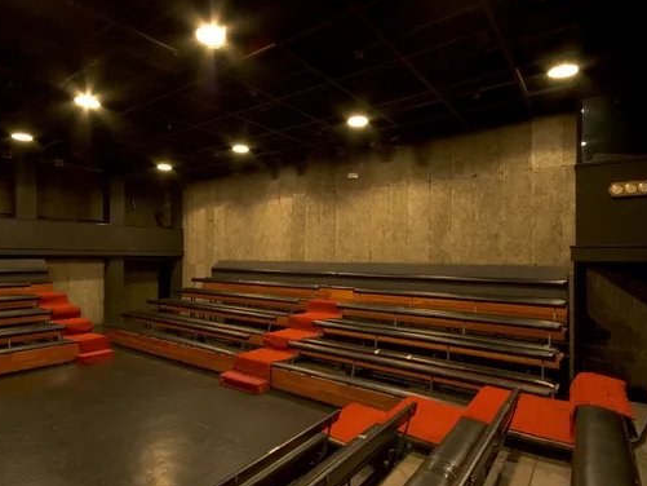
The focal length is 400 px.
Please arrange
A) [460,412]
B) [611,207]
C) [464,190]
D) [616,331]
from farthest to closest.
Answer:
[464,190] → [616,331] → [611,207] → [460,412]

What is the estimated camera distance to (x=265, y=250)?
8088mm

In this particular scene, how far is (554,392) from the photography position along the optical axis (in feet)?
10.6

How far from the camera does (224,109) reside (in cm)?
510

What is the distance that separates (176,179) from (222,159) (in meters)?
2.41

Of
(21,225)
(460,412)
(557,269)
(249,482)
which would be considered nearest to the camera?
(249,482)

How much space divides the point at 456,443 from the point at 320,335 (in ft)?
9.74

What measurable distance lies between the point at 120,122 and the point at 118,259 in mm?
4035

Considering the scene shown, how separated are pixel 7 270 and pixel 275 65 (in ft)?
19.5

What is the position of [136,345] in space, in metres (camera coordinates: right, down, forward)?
(-3.01, 1.65, 6.31)

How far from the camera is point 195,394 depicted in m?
4.30

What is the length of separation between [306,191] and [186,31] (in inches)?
173

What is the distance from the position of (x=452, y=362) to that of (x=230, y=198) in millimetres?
6296

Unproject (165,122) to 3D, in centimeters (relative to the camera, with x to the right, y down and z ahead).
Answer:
(-224, -171, 558)

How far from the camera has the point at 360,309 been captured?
16.3 feet

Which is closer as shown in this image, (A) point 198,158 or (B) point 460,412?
(B) point 460,412

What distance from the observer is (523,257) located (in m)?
5.28

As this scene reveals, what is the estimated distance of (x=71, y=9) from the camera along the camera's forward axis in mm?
3030

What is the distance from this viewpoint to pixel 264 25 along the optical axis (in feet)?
10.7

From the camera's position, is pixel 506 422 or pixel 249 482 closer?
pixel 249 482

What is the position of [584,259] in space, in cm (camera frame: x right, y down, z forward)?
(233, 14, 358)

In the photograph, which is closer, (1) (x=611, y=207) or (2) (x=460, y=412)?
(2) (x=460, y=412)

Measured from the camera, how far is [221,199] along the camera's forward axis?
29.4 feet
